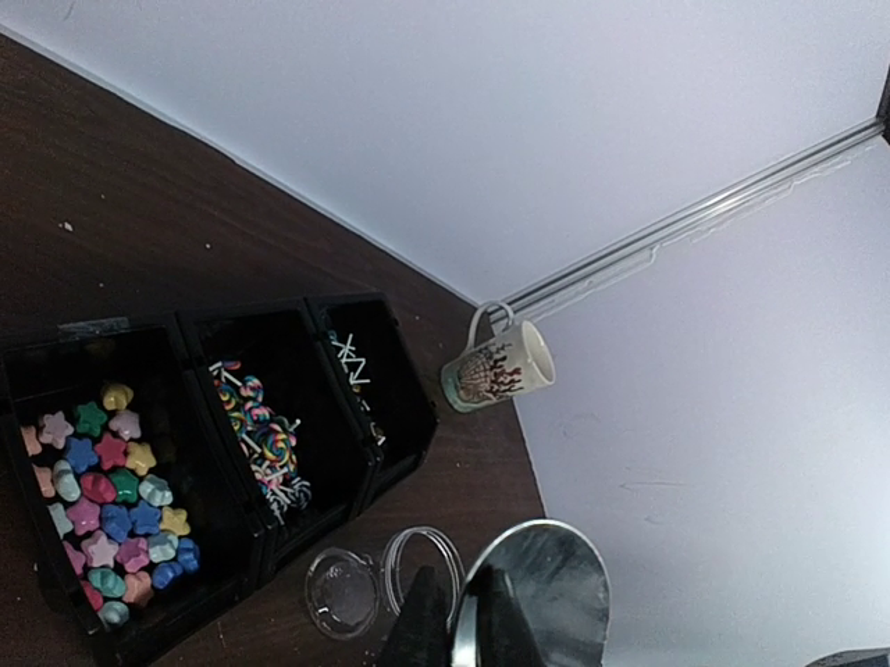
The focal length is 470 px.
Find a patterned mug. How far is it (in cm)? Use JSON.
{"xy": [511, 364], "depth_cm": 59.5}
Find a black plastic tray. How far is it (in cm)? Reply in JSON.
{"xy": [57, 374], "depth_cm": 19.5}
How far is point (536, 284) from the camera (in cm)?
91.9
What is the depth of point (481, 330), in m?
0.875
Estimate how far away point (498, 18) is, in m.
0.404
